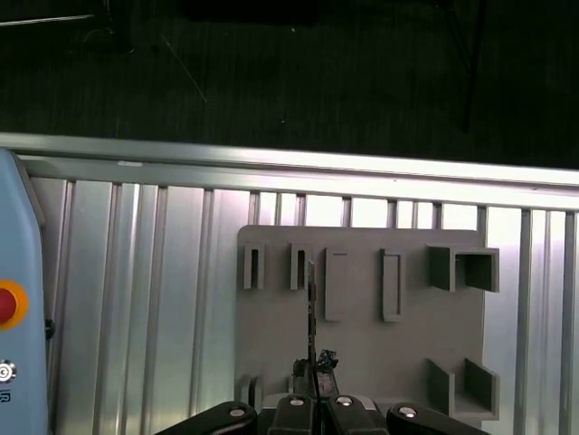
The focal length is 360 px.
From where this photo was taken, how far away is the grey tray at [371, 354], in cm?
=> 29.7cm.
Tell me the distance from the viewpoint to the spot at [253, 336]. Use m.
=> 0.296m.
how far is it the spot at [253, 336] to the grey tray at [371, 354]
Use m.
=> 0.099m.
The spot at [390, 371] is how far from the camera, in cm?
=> 29.7cm.
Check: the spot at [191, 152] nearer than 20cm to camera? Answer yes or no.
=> No.
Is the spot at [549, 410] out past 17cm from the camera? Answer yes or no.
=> Yes.
